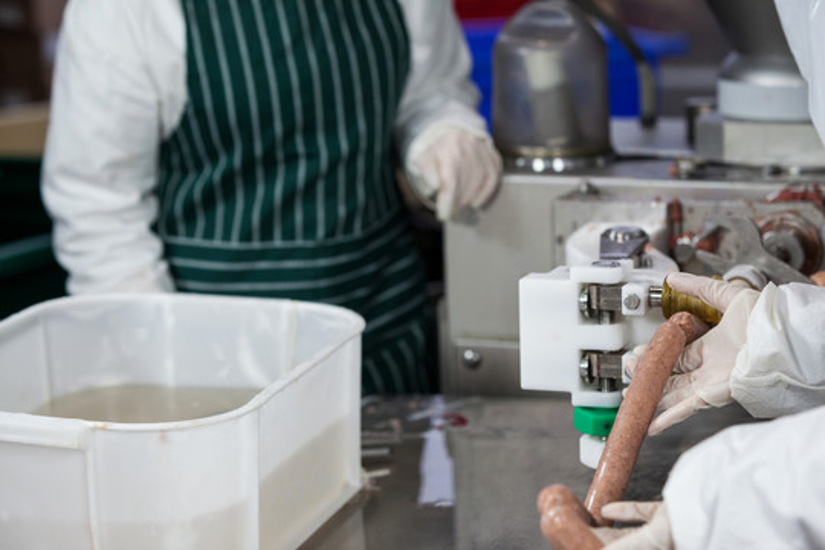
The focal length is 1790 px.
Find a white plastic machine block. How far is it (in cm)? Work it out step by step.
Pixel: (575, 330)
Endpoints: (521, 385), (634, 269)
Span in pixels = sqrt((634 - 521)**2 + (385 - 269)**2) = 162 px
Real span ~ 13.3 cm
Distance = focal length * real span / span in pixels = 1790 * 13.3 / 162 = 147.0 cm
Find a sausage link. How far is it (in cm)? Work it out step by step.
Pixel: (639, 411)
Endpoints: (593, 518), (683, 313)
Span in pixels = sqrt((683 - 593)**2 + (518 - 313)**2) = 224 px
Real span ~ 17.0 cm
Distance = focal length * real span / span in pixels = 1790 * 17.0 / 224 = 135.8 cm
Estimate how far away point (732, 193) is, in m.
1.80
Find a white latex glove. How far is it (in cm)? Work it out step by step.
Pixel: (705, 352)
Endpoints: (659, 433), (734, 281)
Span in pixels = sqrt((734 - 659)**2 + (433 - 281)**2) = 169 px
Real span ~ 13.3 cm
Distance = focal length * real span / span in pixels = 1790 * 13.3 / 169 = 140.9 cm
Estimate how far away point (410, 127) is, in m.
2.17
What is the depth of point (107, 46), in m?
1.97
